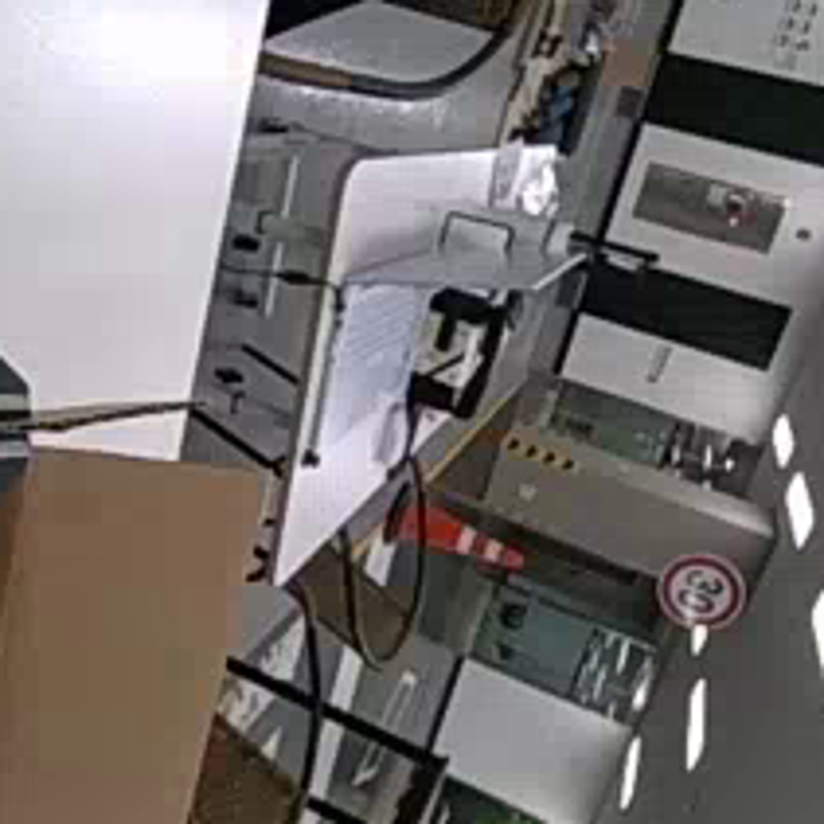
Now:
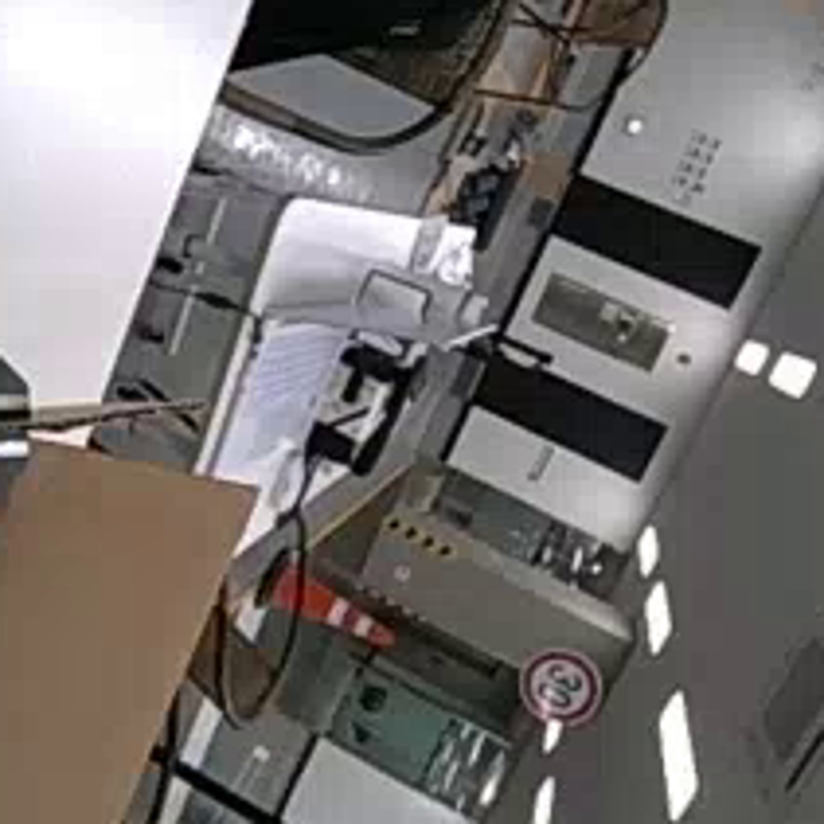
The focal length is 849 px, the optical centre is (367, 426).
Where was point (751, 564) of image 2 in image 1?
out of view
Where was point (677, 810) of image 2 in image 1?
out of view
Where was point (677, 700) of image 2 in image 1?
out of view
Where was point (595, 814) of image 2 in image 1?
[751, 713]
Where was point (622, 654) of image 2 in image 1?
[765, 550]
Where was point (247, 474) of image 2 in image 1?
[351, 435]
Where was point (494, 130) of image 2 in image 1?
[568, 25]
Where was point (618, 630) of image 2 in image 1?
[759, 526]
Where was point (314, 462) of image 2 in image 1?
[417, 412]
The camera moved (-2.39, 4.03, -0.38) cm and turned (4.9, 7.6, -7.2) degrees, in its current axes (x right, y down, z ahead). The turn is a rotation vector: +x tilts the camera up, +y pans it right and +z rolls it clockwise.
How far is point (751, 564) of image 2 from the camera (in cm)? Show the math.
In image 1: out of view, so can't triangulate
Estimated depth ≈ 571.4 cm
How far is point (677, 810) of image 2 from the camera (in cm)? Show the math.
In image 1: out of view, so can't triangulate
Estimated depth ≈ 488.7 cm
